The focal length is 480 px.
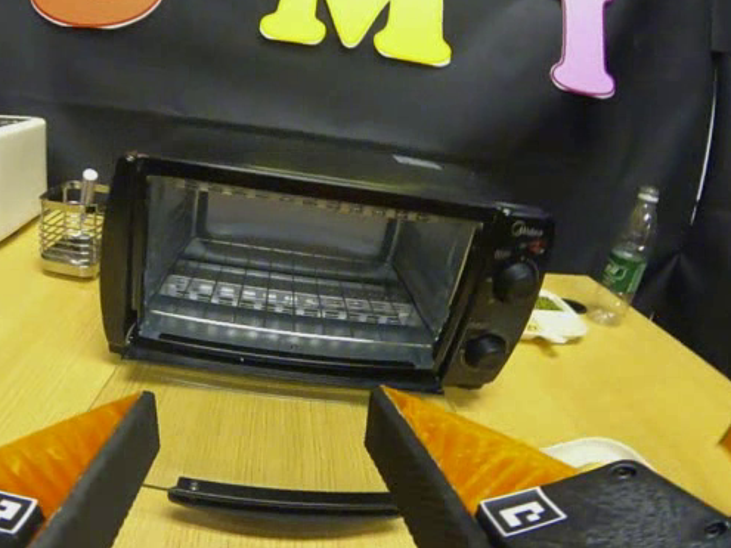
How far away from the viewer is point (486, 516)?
78 mm

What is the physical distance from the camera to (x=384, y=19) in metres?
0.647

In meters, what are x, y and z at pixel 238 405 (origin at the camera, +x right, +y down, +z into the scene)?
(-0.085, 0.109, 0.317)

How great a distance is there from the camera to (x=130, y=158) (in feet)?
0.843

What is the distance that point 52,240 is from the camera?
412mm

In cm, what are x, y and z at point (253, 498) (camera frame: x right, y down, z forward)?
(-4.8, 12.9, 20.6)

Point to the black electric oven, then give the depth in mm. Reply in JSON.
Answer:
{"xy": [307, 269], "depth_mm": 476}

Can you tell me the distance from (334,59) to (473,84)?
0.237m

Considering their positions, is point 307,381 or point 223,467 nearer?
point 223,467

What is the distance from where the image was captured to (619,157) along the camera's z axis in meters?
0.830

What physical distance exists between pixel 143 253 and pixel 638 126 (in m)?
0.942

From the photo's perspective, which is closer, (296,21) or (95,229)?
(95,229)

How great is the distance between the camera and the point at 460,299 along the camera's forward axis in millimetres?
342

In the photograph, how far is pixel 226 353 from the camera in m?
0.333

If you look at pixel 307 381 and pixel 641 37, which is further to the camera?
pixel 641 37

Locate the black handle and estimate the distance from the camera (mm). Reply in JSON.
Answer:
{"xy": [279, 499], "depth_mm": 210}

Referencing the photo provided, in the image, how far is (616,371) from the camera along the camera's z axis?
450 mm

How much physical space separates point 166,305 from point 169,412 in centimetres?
10.1

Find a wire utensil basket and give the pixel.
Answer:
[67,225]

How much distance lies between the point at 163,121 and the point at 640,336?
2.515ft
